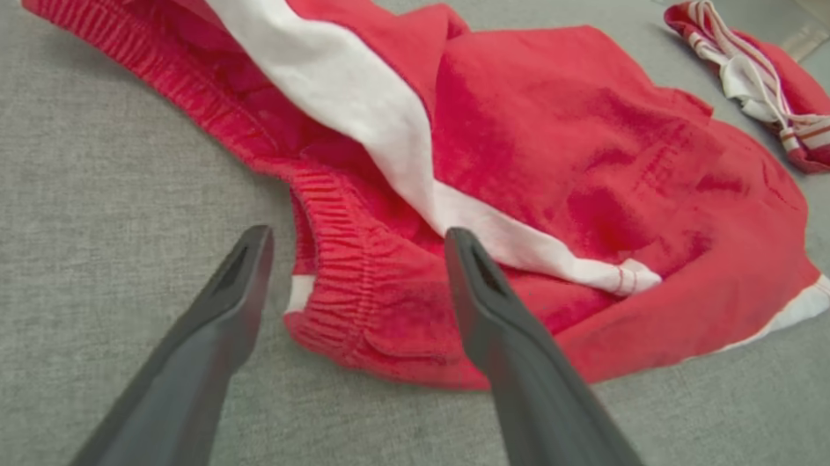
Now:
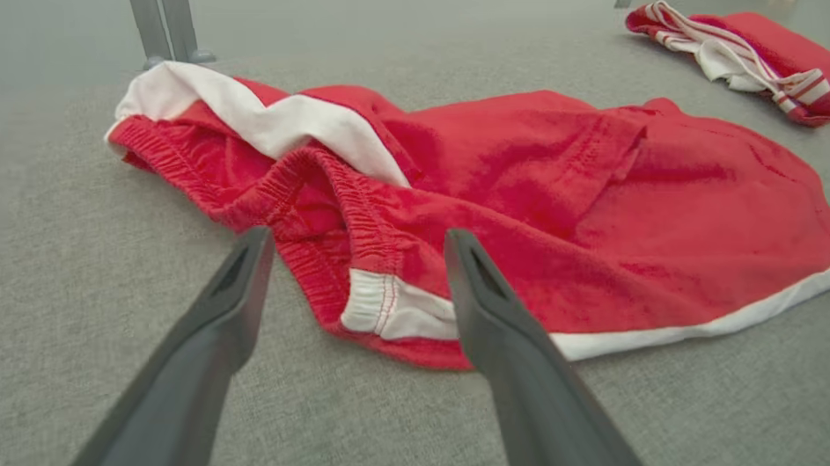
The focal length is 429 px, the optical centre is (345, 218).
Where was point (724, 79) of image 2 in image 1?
[740, 101]
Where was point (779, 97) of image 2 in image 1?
[786, 133]
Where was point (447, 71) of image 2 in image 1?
out of view
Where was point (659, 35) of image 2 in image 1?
[693, 37]
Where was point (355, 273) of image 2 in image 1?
moved
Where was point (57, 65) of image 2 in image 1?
out of view
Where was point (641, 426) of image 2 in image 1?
hidden
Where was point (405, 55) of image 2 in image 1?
out of view
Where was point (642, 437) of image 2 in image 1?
hidden
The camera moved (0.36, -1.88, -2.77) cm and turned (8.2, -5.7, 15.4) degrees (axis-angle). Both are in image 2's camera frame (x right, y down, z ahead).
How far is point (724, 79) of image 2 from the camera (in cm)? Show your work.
Same point in image 1: (740, 101)
Lens distortion: too large to triangulate
Depth by eye: about 35.1 cm
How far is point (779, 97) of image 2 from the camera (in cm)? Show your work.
Same point in image 1: (786, 133)
Lens distortion: too large to triangulate
Depth by eye: about 30.8 cm
